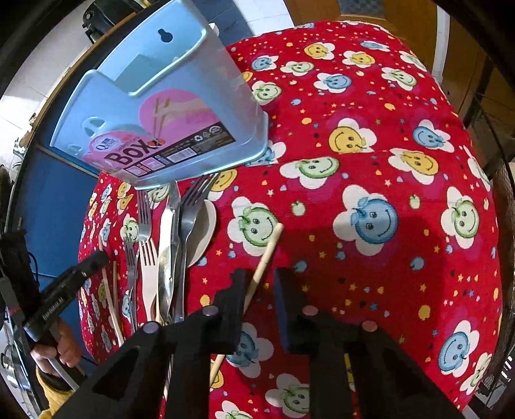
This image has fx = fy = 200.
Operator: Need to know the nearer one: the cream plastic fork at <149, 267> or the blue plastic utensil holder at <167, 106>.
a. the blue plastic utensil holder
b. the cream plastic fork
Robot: a.
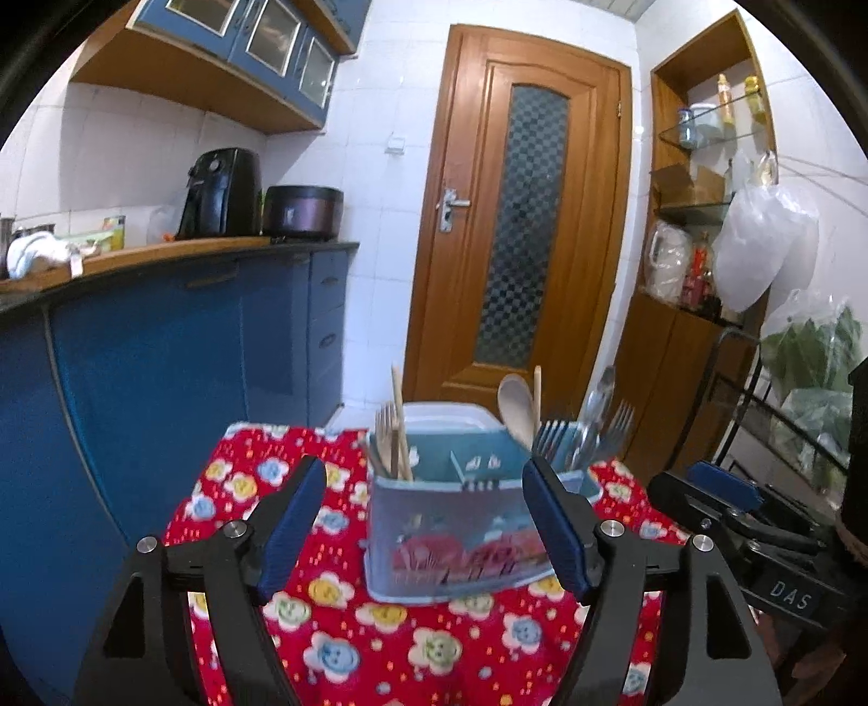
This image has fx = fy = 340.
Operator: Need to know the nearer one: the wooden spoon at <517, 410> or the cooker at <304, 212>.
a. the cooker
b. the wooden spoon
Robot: b.
